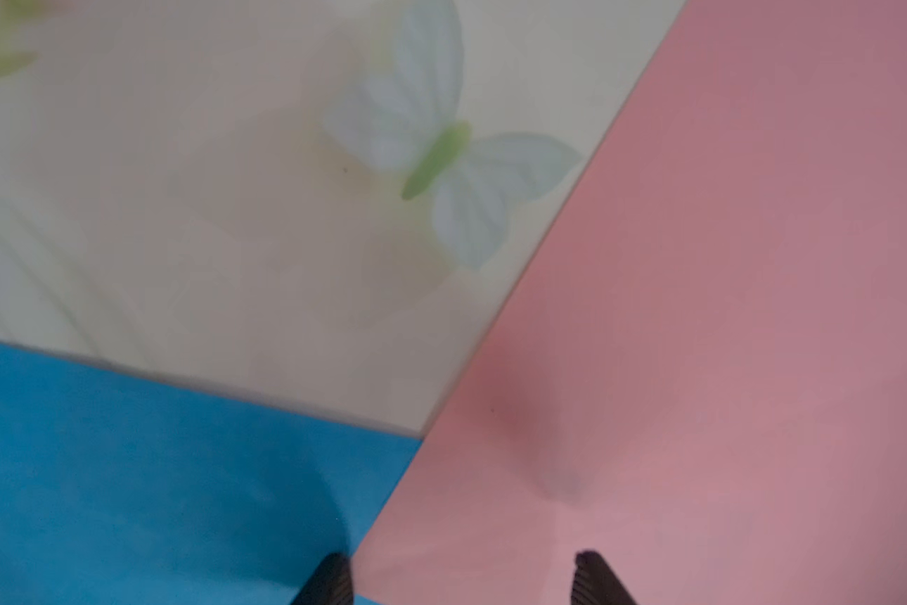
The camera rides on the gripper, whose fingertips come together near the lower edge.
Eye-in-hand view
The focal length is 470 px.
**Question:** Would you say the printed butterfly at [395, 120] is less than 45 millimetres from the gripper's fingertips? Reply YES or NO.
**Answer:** NO

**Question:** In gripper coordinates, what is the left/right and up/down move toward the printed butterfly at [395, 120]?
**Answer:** It's 0.013 metres left and 0.079 metres up.

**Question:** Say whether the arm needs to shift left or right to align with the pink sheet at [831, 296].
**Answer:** That's right.

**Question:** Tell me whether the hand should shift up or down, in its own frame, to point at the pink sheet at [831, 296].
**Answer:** Go up.

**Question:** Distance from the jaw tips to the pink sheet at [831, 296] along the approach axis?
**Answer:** 0.045 metres forward.

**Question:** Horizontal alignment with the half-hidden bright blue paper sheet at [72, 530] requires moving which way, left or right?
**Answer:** The half-hidden bright blue paper sheet at [72, 530]? left.

